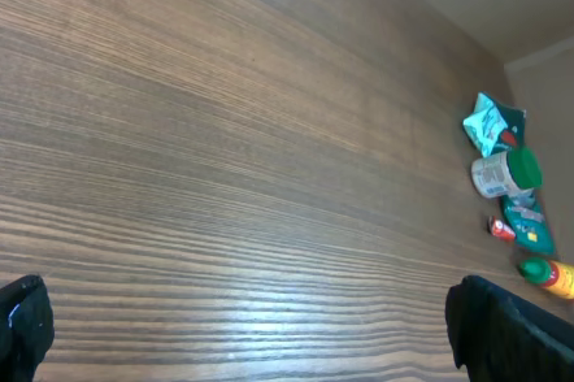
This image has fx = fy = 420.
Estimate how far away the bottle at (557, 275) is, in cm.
68.2
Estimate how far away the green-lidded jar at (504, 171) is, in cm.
67.4
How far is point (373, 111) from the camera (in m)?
0.567
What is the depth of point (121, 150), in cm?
32.2
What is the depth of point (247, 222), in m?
0.375
